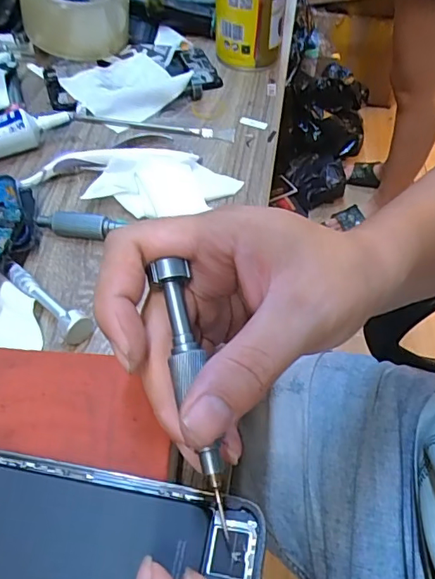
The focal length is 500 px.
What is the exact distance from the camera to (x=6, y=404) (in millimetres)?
229

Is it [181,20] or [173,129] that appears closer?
[173,129]

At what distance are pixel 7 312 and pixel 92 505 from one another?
0.15m

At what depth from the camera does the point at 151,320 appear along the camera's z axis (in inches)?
8.20

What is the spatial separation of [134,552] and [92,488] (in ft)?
0.10

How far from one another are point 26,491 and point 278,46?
1.499ft

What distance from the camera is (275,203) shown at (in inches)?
58.82

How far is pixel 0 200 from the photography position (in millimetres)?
362

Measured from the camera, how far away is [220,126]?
1.439 feet

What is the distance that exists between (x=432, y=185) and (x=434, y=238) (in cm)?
5.8

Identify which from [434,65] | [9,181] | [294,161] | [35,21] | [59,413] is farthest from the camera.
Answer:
[294,161]

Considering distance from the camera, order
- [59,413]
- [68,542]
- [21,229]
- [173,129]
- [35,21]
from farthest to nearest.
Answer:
[35,21] → [173,129] → [21,229] → [59,413] → [68,542]

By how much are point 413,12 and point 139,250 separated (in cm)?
101.3

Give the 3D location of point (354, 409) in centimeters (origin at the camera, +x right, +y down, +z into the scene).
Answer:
(12.1, 10.6, 43.7)

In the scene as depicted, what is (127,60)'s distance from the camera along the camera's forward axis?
0.51 m

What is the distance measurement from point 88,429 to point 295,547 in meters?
0.28

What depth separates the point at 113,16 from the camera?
1.614 ft

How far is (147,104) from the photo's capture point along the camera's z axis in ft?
1.49

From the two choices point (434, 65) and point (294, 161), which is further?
point (294, 161)

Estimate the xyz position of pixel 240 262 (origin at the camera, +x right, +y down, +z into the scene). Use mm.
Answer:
(10, -11, 206)

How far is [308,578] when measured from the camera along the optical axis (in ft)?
1.36

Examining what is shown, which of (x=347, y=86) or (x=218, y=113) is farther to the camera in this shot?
(x=347, y=86)

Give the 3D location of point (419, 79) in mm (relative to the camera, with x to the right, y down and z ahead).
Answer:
(433, -449, 1076)
